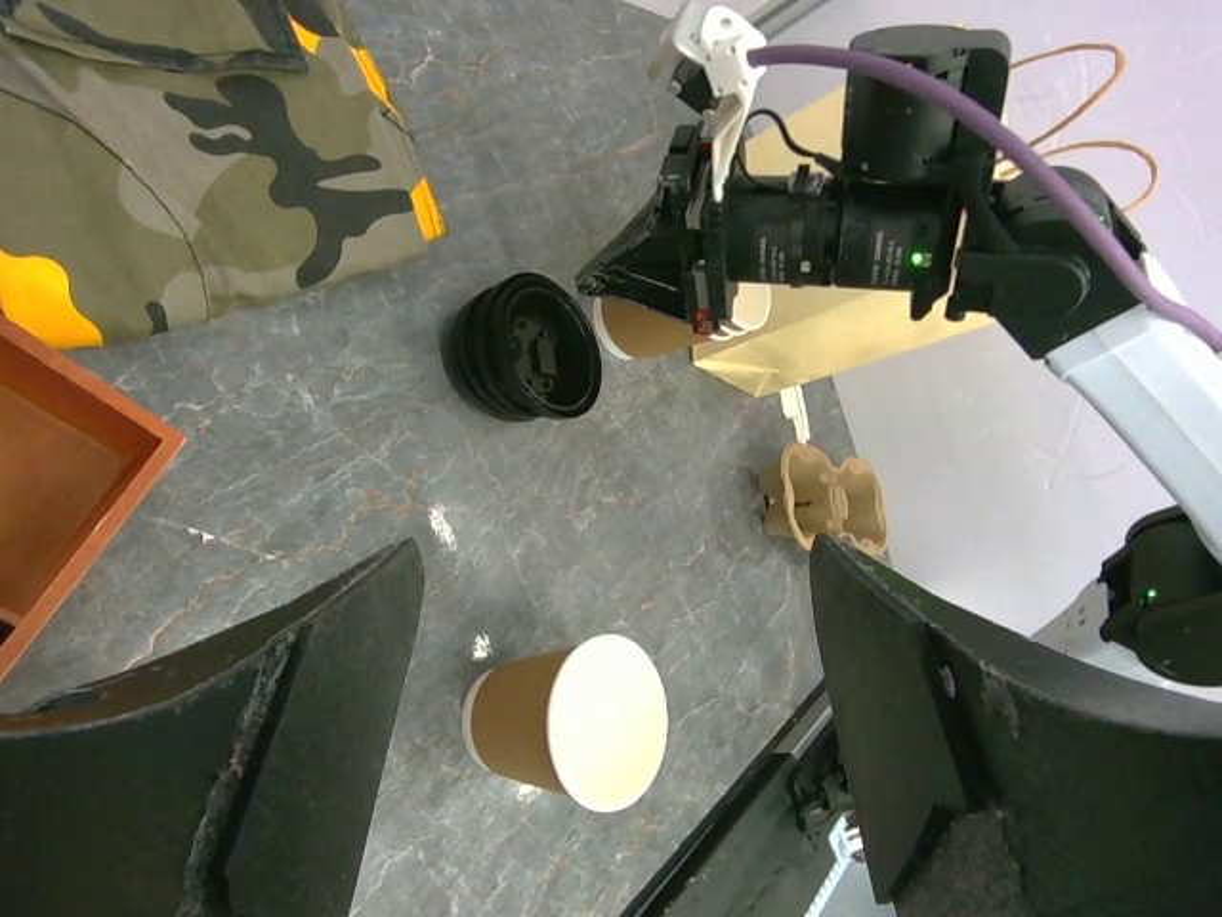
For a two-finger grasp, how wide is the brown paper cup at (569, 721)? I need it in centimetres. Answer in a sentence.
The physical width of the brown paper cup at (569, 721) comes out to 11 cm.

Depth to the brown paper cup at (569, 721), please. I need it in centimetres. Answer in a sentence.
The camera is separated from the brown paper cup at (569, 721) by 37 cm.

